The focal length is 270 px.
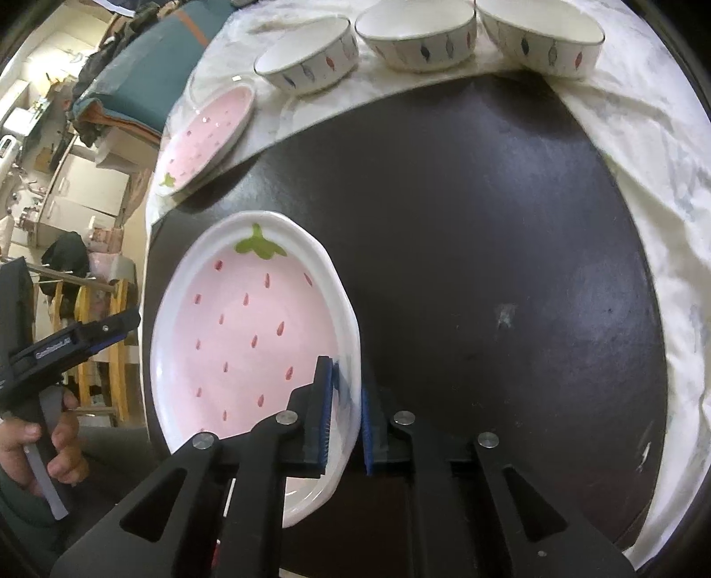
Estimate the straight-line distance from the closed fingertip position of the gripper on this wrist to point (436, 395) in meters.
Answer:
0.052

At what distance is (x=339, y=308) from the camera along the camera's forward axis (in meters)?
0.111

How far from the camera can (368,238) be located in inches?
6.66

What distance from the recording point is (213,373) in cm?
17.9

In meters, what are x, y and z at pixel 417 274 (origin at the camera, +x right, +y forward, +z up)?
(0.042, 0.152, 0.013)

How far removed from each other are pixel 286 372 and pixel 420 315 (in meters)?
0.081

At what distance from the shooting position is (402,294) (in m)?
0.154

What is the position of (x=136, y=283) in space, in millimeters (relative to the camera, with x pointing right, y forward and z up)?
(-1285, 1327, 81)

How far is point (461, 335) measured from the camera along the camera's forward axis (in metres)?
0.136

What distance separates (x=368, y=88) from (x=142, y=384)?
0.419 m

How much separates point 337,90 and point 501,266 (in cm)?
22.1

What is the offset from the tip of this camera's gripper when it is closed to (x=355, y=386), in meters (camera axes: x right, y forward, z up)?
(0.003, -0.033, 0.004)

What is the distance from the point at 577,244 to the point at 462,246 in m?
0.073

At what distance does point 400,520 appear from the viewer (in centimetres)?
12.6

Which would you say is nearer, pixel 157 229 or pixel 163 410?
pixel 163 410

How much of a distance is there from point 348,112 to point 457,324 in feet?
0.638

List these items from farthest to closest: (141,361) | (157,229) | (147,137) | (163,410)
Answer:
(147,137) → (157,229) → (141,361) → (163,410)

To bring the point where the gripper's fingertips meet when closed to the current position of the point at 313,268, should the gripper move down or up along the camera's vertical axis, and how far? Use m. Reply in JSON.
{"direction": "up", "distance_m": 0.050}

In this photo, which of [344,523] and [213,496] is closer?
[213,496]

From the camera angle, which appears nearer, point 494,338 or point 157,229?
point 494,338

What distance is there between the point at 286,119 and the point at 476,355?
26.8 centimetres

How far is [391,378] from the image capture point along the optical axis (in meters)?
0.148

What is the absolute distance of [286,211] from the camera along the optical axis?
0.203m

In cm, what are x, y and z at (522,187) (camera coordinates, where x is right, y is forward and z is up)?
(10.8, 13.1, 6.6)

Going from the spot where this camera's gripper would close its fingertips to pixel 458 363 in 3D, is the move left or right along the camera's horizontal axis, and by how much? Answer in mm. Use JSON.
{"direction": "right", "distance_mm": 59}

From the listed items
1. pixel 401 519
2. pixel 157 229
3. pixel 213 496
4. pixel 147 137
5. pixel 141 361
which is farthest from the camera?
pixel 147 137

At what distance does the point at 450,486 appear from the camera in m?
0.048
